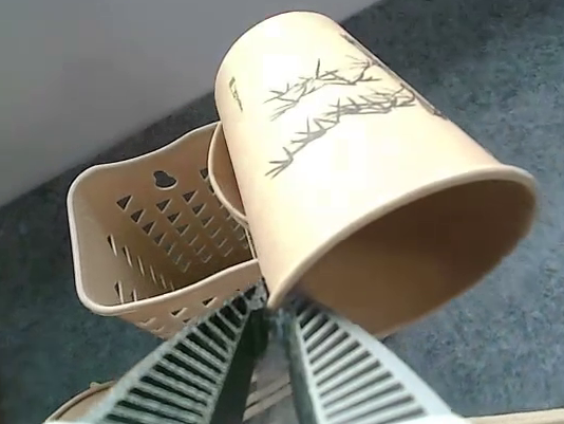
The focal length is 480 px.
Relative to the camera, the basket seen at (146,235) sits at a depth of 28.2 cm.
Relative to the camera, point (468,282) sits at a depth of 14.9 cm.
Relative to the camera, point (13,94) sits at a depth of 36.4 cm.
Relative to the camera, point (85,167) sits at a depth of 43.7 cm.
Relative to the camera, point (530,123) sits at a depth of 38.1 cm.
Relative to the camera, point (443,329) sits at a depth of 32.0 cm.
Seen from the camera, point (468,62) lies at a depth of 41.8 cm.
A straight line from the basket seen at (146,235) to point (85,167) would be 19.2 cm long.
